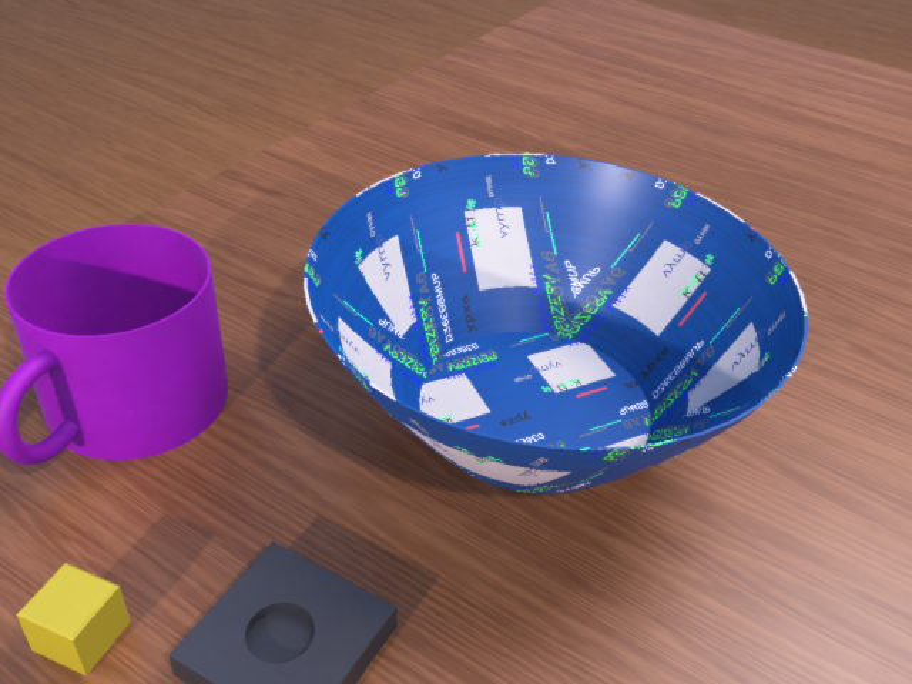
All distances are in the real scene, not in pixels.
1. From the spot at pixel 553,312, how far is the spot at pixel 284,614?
25.4 cm
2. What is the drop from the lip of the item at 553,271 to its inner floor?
9.1 cm
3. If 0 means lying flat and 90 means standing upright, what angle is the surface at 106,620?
90°
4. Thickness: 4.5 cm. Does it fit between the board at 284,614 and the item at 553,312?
yes
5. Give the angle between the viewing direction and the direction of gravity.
51°
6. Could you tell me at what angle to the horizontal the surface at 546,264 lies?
56°
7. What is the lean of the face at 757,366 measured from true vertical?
31°
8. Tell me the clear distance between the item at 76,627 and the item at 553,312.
13.0 cm
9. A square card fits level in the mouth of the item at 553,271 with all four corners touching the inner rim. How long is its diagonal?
24.4 cm
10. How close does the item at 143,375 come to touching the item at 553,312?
5.1 cm
